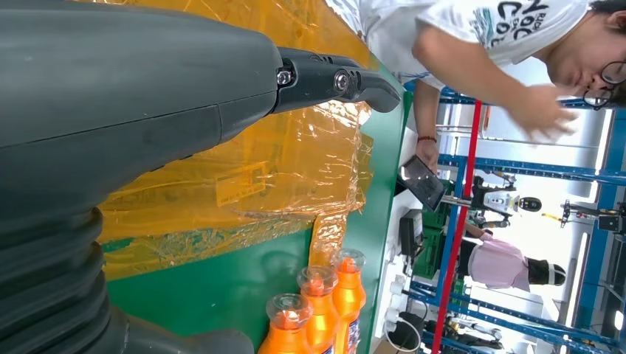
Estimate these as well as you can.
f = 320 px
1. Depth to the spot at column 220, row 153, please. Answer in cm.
Around 32.1 centimeters.
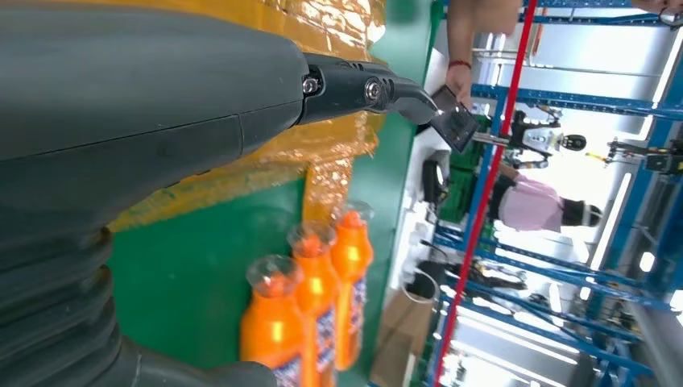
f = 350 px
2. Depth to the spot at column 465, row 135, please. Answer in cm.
Around 94.6 centimeters.
